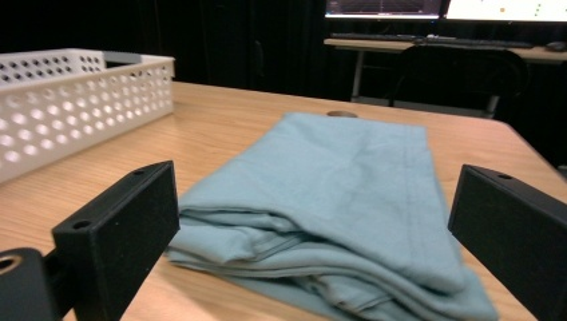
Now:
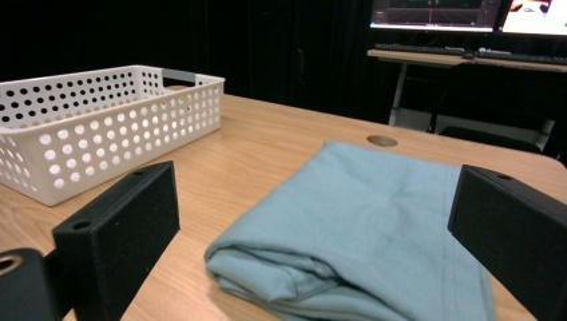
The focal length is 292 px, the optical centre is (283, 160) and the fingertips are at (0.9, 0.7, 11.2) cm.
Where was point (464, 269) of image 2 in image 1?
[429, 212]
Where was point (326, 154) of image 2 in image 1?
[286, 124]
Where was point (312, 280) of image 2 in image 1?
[271, 237]
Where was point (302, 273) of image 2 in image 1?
[261, 231]
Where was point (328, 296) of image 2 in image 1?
[290, 252]
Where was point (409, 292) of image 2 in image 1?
[376, 238]
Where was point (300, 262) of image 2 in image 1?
[256, 220]
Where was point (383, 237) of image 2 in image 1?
[347, 193]
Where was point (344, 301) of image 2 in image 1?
[307, 254]
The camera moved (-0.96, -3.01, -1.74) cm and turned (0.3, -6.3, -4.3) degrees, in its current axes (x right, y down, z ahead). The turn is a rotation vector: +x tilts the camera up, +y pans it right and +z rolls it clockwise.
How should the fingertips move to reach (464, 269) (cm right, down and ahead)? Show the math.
Match in image 1: (429, 212)
Lens distortion: small
With the camera's turn undone = (429, 212) rotated by (-0.3, 6.3, 4.3) degrees = (467, 230)
Disparity in y = 230 - 269 = -39 px
Pixels from centre = 230 - 160 = 70 px
Depth = (focal length * move down - pixels from centre * move ahead) / disparity = (292 * (-3.01) - 70 * (-1.74)) / (-39) = (-878.92 - (-121.8)) / (-39) = -757.12 / (-39) = 19.4 cm
Right of the camera ≈ 12.2 cm
Down from the camera ≈ 7.4 cm
From the fingertips = (right, down, depth) - fingertips = (12.2, 7.4, 19.4) - (0.9, 0.7, 11.2) = (11.3, 6.7, 8.2) cm
Between the fingers? no
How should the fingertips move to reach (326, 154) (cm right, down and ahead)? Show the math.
Match in image 1: (286, 124)
Lens distortion: small
With the camera's turn undone = (286, 124) rotated by (-0.3, 6.3, 4.3) degrees = (321, 127)
Disparity in y = 127 - 154 = -27 px
Pixels from centre = 127 - 160 = -33 px
Depth = (focal length * move down - pixels from centre * move ahead) / disparity = (292 * (-3.01) - (-33) * (-1.74)) / (-27) = (-878.92 - 57.42) / (-27) = -936.34 / (-27) = 34.7 cm
Right of the camera = (x - centre x) * depth / focal length = (326 - 283) * 34.7 / 292 = 5.1 cm
Down from the camera = (y - centre y) * depth / focal length = (154 - 160) * 34.7 / 292 = -0.7 cm
From the fingertips = (right, down, depth) - fingertips = (5.1, -0.7, 34.7) - (0.9, 0.7, 11.2) = (4.2, -1.4, 23.5) cm
Between the fingers? no
